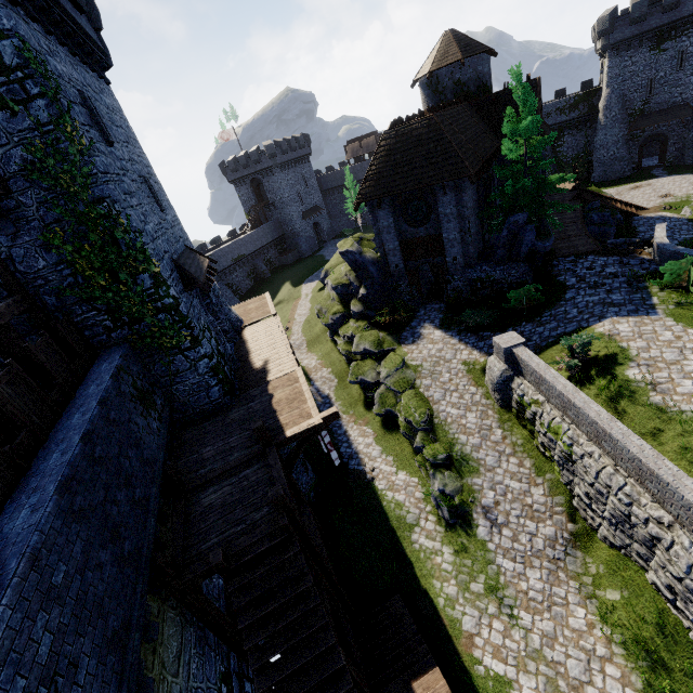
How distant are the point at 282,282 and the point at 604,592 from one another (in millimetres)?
46012

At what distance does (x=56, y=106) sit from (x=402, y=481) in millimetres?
17533

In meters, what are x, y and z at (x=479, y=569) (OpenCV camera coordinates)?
(4.55, 7.63, 11.88)

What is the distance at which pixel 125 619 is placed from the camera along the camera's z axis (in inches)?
240

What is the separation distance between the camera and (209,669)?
8734 mm

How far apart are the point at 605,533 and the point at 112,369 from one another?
51.7 ft

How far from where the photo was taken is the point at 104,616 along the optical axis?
18.7 ft

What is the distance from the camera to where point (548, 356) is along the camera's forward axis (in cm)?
1516

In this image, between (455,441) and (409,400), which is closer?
(455,441)

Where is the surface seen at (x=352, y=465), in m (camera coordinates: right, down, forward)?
(0.30, 5.98, 17.48)

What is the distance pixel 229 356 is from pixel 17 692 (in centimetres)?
1342

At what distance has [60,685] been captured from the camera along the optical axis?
4.51m

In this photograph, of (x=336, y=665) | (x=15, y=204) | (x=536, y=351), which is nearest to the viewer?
(x=336, y=665)

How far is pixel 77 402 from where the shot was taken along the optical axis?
898cm

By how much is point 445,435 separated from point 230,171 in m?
56.7

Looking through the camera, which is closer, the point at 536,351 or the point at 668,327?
the point at 668,327

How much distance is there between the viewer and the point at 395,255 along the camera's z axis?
2262cm

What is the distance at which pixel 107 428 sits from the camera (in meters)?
8.41

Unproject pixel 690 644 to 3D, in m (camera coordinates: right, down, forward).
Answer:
(8.31, 7.21, 8.38)

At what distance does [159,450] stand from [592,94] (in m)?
59.6

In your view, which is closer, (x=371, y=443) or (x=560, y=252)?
(x=371, y=443)

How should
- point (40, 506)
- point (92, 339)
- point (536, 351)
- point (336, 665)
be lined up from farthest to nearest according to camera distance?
point (536, 351) > point (92, 339) > point (336, 665) > point (40, 506)

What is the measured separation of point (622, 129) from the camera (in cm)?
4128
